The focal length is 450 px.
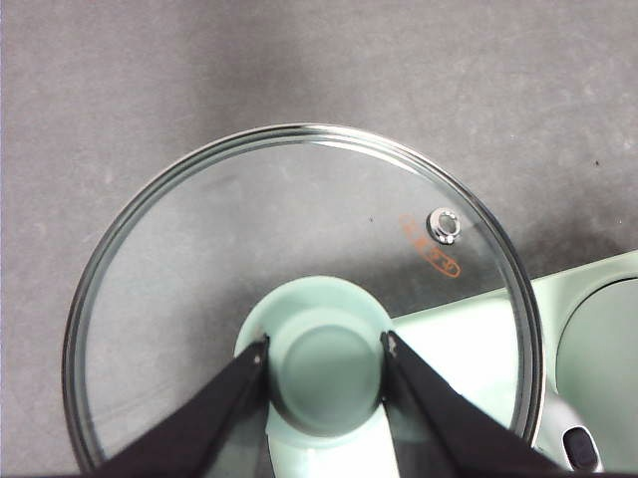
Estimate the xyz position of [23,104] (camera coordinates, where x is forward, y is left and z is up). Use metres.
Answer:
(0.380, 0.254, 0.114)

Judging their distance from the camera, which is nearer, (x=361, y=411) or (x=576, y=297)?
(x=361, y=411)

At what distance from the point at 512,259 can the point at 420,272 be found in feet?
0.730

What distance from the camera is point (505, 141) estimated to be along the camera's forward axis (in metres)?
0.421

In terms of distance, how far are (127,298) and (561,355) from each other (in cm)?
32.9

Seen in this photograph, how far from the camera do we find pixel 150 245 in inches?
14.49

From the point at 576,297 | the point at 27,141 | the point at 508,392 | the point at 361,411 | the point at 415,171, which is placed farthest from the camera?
the point at 27,141

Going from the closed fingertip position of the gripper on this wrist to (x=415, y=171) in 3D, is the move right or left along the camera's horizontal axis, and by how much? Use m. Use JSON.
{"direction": "right", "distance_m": 0.033}

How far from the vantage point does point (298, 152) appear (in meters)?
0.395

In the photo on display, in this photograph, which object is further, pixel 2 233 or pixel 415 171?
pixel 2 233

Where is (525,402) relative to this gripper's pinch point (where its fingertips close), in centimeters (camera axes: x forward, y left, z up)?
(3.3, -6.7, -2.6)

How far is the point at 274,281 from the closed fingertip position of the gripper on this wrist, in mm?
255

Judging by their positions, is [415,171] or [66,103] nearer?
[415,171]

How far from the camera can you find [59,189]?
0.370 metres

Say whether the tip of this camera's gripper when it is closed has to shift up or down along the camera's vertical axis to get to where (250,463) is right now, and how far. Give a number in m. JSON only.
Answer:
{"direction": "down", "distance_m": 0.019}

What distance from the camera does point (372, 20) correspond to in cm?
43.1

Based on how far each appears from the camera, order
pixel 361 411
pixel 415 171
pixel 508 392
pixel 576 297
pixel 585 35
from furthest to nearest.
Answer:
1. pixel 585 35
2. pixel 576 297
3. pixel 508 392
4. pixel 415 171
5. pixel 361 411

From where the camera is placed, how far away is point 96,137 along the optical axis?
0.381 metres

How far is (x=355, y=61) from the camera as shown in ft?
1.382

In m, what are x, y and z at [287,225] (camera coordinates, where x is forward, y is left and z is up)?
(0.383, 0.033, 0.012)

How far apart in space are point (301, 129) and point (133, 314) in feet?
0.852

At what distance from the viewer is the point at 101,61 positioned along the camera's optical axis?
1.294 ft

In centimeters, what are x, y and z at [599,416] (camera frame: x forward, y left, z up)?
(28.4, -17.1, -11.1)

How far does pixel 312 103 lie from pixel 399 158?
0.259 meters

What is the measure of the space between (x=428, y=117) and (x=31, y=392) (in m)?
0.397

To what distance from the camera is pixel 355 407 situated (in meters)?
0.104

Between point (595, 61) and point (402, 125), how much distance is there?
0.211 m
